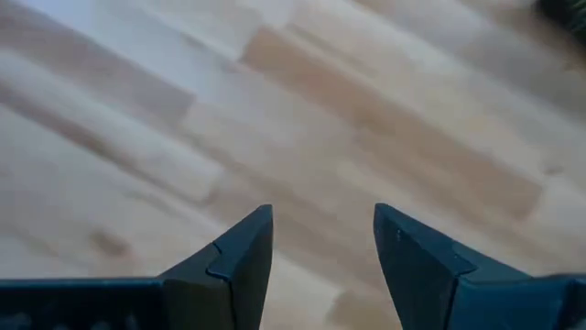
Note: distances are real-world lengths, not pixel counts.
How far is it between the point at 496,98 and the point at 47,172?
1.314 feet

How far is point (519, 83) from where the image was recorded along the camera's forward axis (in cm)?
25.8

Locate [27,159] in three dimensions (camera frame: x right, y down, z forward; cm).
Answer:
(-23.9, -0.6, 26.0)

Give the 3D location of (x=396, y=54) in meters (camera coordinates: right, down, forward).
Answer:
(0.086, -0.096, 0.257)

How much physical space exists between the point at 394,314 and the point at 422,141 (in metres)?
0.155

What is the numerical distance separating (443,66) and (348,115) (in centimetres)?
9.3

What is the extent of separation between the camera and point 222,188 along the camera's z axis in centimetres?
25.9

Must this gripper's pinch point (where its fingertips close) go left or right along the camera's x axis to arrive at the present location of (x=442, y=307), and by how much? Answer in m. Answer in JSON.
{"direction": "right", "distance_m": 0.021}

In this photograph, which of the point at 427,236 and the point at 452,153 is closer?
the point at 427,236

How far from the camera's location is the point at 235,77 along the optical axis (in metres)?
0.257

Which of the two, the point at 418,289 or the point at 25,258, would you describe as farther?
the point at 25,258

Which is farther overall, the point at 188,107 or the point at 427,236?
the point at 188,107

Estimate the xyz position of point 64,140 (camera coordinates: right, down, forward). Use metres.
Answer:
(-0.205, -0.022, 0.259)

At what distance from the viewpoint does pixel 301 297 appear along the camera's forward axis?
10.31 inches

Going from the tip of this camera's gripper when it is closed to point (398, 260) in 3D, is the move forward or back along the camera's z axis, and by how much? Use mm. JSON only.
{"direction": "back", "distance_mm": 25}

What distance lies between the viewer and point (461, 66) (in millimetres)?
257

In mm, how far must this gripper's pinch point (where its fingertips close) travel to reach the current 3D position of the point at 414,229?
35

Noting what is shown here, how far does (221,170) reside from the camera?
0.849 feet

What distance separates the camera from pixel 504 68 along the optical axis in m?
0.257

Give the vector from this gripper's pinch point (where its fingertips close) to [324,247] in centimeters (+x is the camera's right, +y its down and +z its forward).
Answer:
(1.3, 5.2, 15.2)

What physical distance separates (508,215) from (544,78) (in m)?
0.124

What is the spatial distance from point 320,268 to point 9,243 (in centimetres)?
27.6

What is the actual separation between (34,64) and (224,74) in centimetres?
16.9

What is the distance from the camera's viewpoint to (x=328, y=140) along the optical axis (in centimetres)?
25.8

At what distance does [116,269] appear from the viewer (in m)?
0.260
